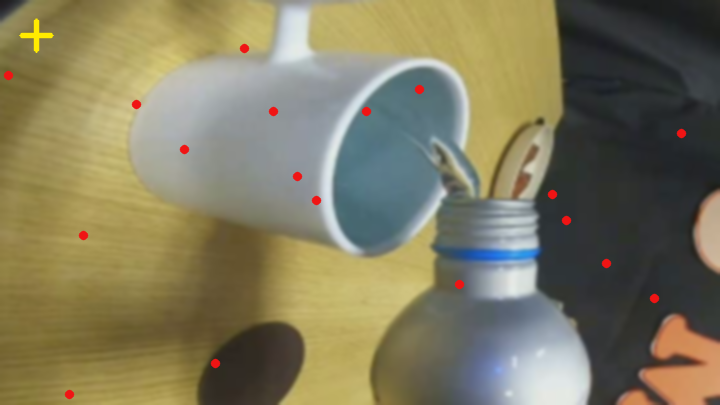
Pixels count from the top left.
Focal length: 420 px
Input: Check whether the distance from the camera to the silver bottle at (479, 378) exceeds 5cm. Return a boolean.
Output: true
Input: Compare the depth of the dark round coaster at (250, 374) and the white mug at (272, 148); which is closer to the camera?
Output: the white mug
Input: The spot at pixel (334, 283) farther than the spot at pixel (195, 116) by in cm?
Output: 19.1cm
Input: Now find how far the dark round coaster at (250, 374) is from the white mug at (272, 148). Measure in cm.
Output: 20.9cm
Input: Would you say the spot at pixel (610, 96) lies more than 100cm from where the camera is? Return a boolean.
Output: false
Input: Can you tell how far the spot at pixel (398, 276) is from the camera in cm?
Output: 40.2cm
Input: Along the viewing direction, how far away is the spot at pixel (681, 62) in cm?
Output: 65.3cm
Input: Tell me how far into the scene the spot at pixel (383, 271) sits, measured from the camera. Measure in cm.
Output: 37.0cm
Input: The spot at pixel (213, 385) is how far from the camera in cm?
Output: 21.9cm
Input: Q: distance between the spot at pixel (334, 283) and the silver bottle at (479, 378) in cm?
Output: 23.0cm
